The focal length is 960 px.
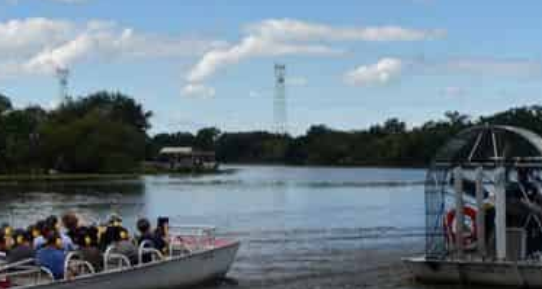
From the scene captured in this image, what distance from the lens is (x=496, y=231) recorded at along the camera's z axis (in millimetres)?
22048

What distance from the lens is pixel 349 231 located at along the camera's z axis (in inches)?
1626

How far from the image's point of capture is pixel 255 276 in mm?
25671

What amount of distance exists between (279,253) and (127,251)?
12.1 metres

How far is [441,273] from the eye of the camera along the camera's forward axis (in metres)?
22.8

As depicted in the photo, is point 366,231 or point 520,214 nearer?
point 520,214

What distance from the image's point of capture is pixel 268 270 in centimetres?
2702

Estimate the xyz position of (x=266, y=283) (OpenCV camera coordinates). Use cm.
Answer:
(-11, 355, 2424)

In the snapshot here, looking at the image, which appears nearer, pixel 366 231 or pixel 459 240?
pixel 459 240

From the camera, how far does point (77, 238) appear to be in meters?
20.2

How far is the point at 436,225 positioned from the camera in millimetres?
23542

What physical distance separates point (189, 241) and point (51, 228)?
19.7 feet

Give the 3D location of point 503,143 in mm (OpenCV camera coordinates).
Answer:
(5434, -27, 22558)

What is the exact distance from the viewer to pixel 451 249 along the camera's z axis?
2310cm

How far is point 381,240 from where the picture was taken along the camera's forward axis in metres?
37.0

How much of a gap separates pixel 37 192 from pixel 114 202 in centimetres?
1491

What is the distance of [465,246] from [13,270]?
426 inches

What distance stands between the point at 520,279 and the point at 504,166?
2615 millimetres

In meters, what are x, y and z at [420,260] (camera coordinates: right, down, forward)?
(3.60, 2.80, 23.08)

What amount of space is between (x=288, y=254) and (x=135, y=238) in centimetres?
997
